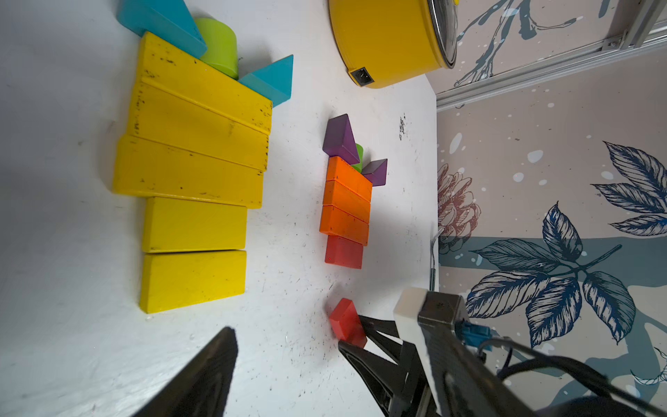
> How much farther into the scene does point [426, 146] lie than point [365, 293]?
Options: 5.7 centimetres | 9.9 centimetres | 29.7 centimetres | 17.1 centimetres
29.7 centimetres
